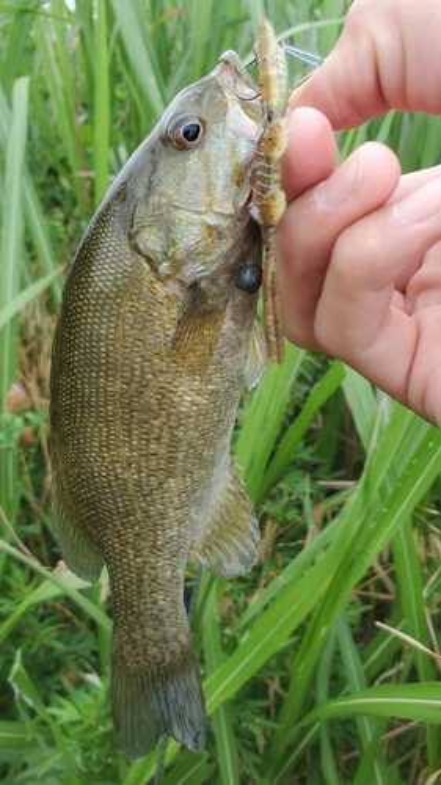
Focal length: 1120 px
1. How long would the soft plastic worm lure at (270, 176) be if I held it up to a ruler? Answer in millimeters.
88
